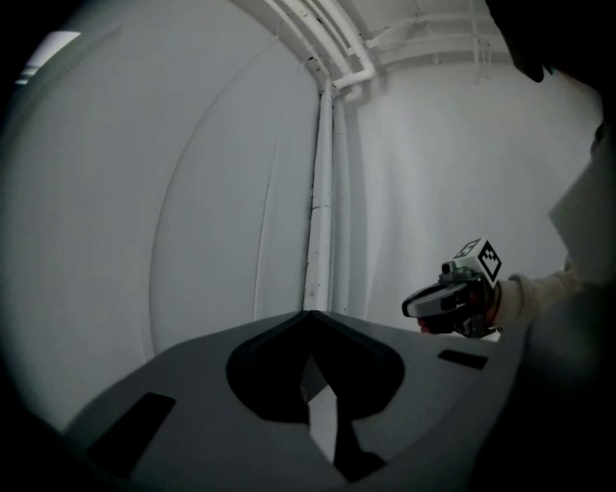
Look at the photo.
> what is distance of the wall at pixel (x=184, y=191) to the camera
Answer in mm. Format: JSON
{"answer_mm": 283}
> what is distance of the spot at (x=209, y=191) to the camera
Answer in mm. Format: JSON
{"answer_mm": 336}
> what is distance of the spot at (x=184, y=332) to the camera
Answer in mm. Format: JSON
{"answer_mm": 258}
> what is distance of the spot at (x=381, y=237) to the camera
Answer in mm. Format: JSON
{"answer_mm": 985}
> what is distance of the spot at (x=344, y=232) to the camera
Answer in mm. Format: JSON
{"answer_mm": 829}
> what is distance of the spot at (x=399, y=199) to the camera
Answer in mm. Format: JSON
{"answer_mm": 954}
